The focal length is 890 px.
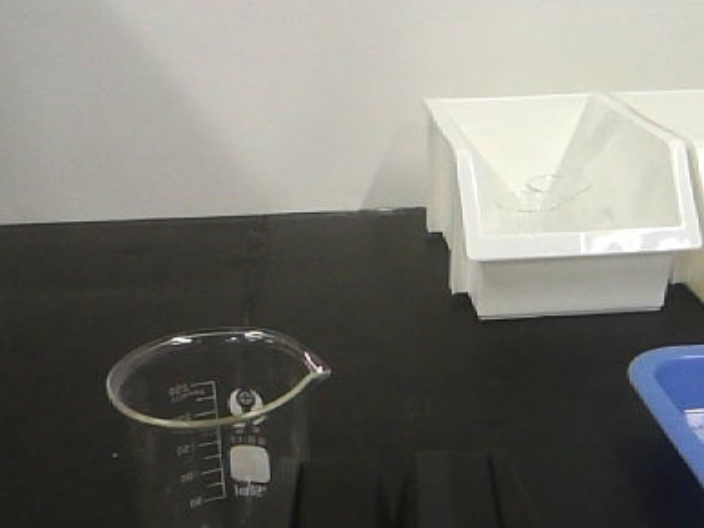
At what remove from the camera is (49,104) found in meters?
0.81

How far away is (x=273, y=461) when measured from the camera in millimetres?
334

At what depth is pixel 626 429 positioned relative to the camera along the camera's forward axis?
0.47m

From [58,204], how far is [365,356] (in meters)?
0.41

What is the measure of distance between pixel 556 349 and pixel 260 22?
1.337 ft

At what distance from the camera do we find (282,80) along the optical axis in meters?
0.81

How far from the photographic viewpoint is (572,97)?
76.2 cm

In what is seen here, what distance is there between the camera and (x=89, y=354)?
0.58m

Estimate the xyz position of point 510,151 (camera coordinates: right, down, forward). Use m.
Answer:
(0.138, -0.097, 0.770)

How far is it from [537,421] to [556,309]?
14.0 cm

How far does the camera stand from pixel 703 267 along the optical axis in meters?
0.61

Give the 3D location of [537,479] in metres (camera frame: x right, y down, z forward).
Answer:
(0.091, 0.106, 0.433)

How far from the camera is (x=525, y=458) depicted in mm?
450

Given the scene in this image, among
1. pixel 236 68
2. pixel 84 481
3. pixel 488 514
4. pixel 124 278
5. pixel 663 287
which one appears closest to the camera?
pixel 488 514

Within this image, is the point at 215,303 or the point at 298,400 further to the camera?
the point at 215,303

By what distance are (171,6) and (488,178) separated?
0.31m

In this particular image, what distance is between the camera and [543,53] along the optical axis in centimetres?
81.0

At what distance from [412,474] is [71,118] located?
0.77 meters

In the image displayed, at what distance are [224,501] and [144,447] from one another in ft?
0.12

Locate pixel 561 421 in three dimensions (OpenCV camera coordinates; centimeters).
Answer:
(11.5, 8.6, 48.2)

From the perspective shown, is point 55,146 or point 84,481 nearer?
point 84,481

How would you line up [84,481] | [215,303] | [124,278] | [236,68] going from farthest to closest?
1. [236,68]
2. [124,278]
3. [215,303]
4. [84,481]

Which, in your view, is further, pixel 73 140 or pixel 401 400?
pixel 73 140
